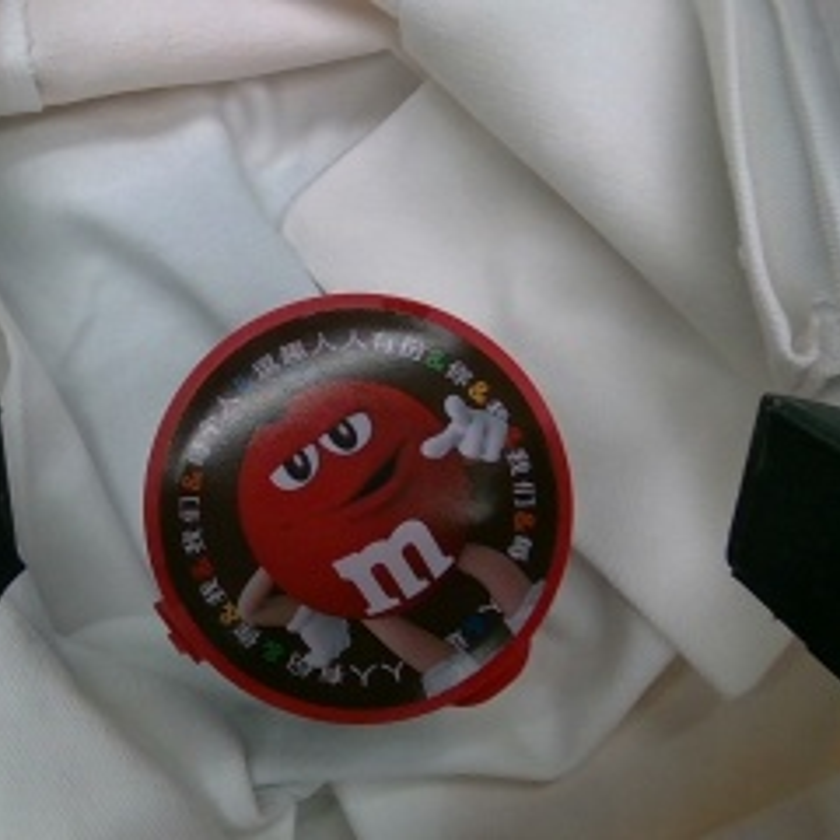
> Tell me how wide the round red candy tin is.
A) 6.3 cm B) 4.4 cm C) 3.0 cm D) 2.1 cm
A
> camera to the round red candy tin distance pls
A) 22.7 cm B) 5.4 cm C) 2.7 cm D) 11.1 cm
D
